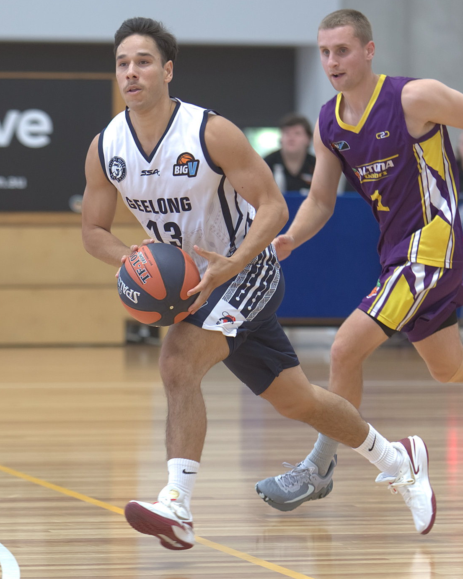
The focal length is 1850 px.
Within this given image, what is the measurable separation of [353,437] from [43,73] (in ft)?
36.4

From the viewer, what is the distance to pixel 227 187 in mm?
5808

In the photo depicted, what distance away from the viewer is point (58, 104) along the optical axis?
16919 mm

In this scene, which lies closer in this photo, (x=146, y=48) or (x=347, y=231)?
(x=146, y=48)

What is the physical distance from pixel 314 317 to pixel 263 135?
7476 millimetres

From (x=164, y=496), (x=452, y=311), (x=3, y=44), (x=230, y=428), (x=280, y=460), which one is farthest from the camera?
(x=3, y=44)

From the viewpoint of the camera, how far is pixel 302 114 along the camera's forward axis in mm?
21917

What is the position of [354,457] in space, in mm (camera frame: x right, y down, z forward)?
(560, 763, 8408)

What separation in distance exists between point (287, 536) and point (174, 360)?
34.4 inches

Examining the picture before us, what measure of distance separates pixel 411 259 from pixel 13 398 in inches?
215

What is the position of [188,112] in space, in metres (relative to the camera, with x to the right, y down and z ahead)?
(-0.14, -0.56, 5.88)

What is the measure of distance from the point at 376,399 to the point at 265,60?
36.8ft

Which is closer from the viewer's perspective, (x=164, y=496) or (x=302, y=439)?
(x=164, y=496)

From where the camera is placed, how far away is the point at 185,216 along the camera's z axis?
5.77 meters

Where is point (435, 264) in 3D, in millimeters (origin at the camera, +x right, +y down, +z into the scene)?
(710, -87, 6433)

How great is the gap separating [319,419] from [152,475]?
5.53 feet

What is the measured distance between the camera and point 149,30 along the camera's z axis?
5.74m

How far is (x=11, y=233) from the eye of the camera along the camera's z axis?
16.8 m

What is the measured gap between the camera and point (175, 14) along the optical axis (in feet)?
66.8

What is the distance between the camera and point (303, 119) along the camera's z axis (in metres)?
14.9

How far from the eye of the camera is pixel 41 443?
29.1ft

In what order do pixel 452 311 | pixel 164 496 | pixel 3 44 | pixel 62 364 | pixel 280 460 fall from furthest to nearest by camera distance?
pixel 3 44, pixel 62 364, pixel 280 460, pixel 452 311, pixel 164 496

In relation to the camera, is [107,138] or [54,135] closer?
[107,138]
